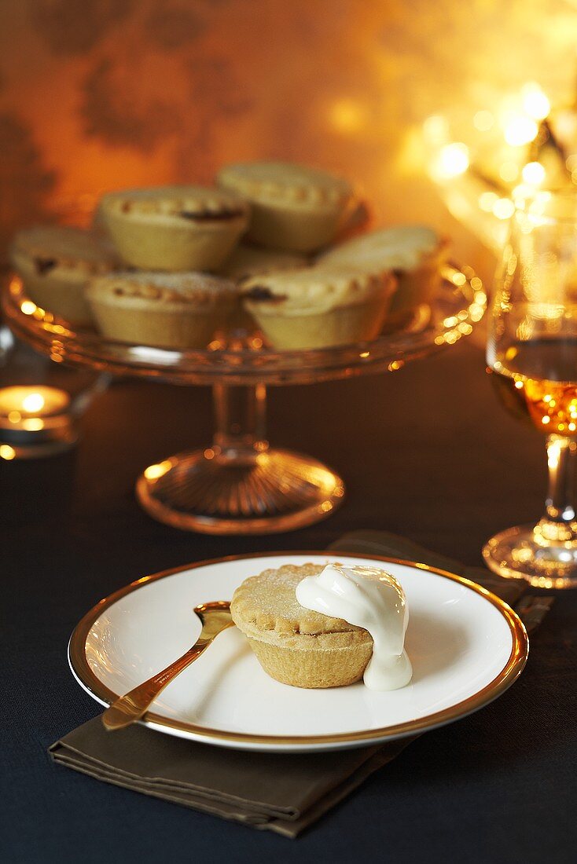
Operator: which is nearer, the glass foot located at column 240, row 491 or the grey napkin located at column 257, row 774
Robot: The grey napkin.
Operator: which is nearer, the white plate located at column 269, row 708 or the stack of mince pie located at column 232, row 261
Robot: The white plate.
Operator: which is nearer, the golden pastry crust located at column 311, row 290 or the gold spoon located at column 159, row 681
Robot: The gold spoon.
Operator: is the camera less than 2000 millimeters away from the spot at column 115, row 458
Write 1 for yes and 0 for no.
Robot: 1
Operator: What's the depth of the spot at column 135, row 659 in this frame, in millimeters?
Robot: 693 millimeters.
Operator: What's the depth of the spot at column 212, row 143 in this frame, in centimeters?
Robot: 126.2 centimeters.
